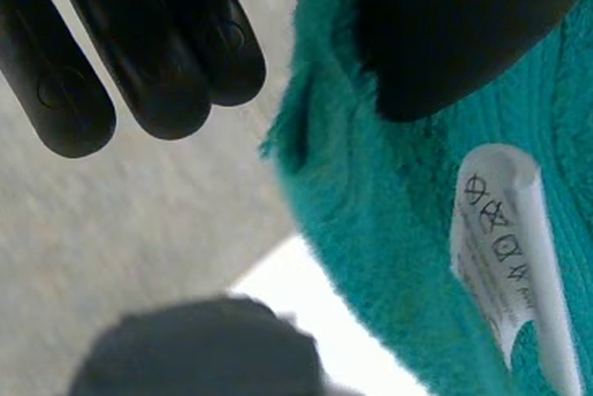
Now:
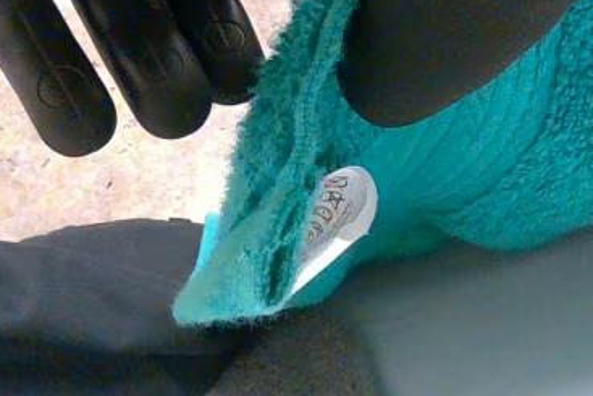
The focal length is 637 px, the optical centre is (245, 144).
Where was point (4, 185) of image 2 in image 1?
[54, 270]
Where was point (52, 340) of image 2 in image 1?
out of view
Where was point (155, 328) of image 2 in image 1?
out of view
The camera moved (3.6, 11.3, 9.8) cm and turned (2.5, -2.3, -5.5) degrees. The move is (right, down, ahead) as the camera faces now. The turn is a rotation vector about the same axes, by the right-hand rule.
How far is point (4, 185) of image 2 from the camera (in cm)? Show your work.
Same point in image 1: (54, 270)
Lens distortion: small
Without the rotation = (54, 270) rotated by (-2.5, 2.3, 5.5) degrees = (68, 280)
Disparity in y = 280 - 185 = 95 px
Pixels from centre = 280 - 144 = 136 px
Depth = (focal length * move down - pixels from centre * move ahead) / disparity = (637 * 11.3 - 136 * 9.8) / 95 = (7198.1 - 1332.8) / 95 = 5865.3 / 95 = 61.7 cm
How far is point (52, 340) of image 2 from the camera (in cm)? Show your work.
Same point in image 1: out of view, so can't triangulate
Depth: about 23.8 cm
